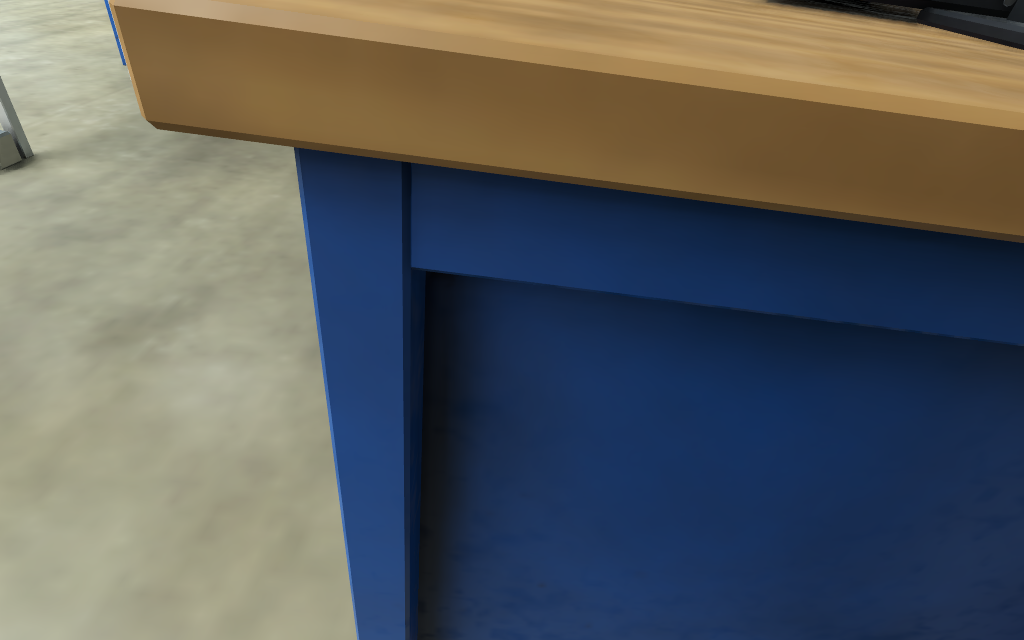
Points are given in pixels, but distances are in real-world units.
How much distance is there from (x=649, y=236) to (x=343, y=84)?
0.417 ft

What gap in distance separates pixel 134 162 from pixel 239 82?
2.358 metres

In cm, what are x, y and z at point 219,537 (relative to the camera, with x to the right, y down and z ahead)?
(-49.6, 36.9, 90.5)

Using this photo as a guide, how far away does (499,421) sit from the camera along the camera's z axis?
1.157 feet

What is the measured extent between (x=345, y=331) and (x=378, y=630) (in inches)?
12.30

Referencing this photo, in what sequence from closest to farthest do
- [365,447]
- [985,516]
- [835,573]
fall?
[365,447] → [985,516] → [835,573]

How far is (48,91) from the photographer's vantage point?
2.527 metres

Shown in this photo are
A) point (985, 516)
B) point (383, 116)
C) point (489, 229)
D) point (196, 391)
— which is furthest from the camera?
point (196, 391)

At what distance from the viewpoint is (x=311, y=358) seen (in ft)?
4.199

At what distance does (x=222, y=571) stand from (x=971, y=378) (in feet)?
3.249

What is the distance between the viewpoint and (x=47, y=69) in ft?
9.141

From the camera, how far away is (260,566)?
2.867ft

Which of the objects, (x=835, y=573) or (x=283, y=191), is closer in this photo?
(x=835, y=573)

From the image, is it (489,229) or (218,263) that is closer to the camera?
(489,229)

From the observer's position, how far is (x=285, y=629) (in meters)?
0.804

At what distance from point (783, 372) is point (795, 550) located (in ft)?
0.645

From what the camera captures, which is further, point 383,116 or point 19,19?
point 19,19

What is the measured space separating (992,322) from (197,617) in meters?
0.996

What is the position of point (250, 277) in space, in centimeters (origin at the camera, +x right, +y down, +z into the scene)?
(-74.3, -12.1, 151.6)

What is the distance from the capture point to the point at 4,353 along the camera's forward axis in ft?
3.870

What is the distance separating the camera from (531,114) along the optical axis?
163mm

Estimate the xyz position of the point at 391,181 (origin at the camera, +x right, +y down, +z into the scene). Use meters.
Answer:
(-0.047, -0.054, 0.207)

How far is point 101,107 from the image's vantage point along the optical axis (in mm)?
2440
